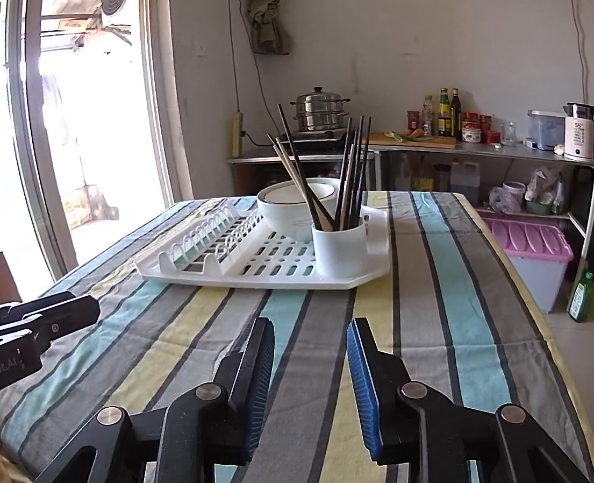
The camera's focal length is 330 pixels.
How much distance separates the camera from point (x=375, y=322)? (in mm) Roughly is fine. Digits only. -> 330
Find the difference in distance from the camera, point (x=337, y=86) versus point (x=567, y=326). (in mm) Roughly is fine. Digits only. -> 624
Please report the distance between the lens and point (x=389, y=265). (in mm) Roughly is fine. Digits only. -> 399
